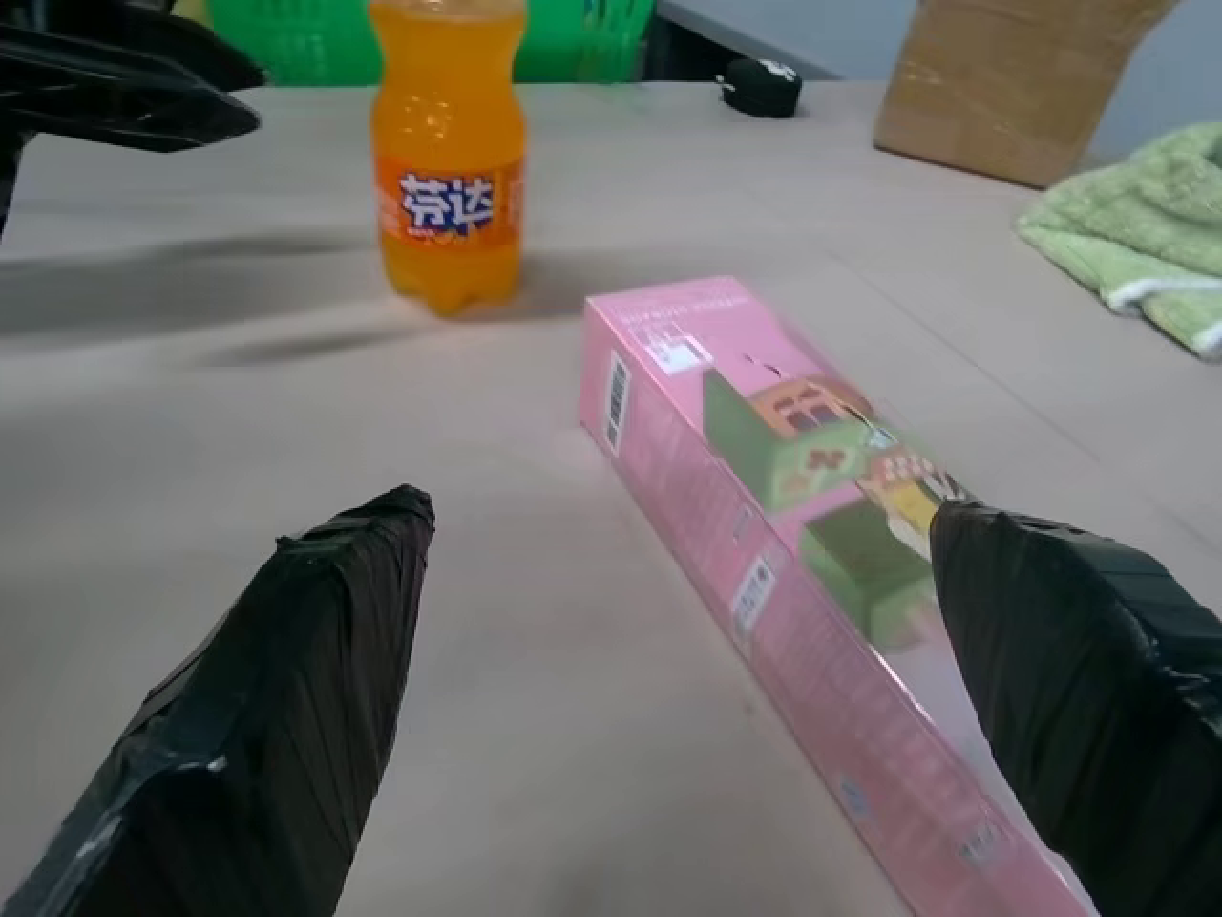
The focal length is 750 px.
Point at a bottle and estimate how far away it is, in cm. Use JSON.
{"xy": [447, 113], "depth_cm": 27.8}
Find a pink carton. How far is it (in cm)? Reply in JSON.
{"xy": [783, 491], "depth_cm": 18.9}
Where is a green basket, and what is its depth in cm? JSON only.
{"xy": [312, 42], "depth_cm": 57.2}
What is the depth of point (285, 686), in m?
0.061
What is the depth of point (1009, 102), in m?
0.512
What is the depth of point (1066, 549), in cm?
7.5
